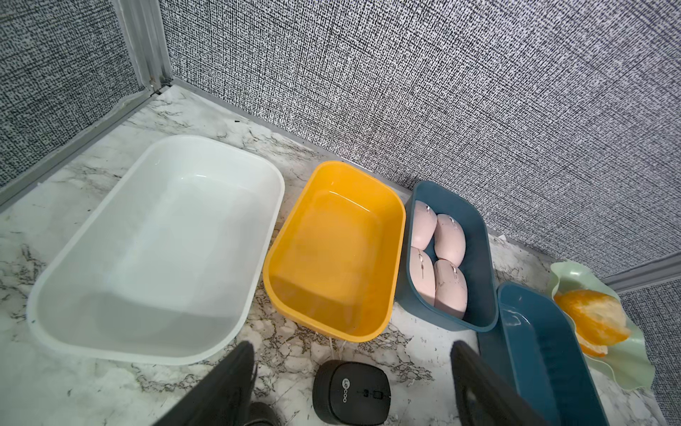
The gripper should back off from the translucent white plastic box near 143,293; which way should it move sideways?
right
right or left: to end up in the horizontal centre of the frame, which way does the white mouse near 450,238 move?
left
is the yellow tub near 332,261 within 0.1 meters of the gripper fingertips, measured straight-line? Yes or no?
no
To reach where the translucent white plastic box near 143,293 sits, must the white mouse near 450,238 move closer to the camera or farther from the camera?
closer
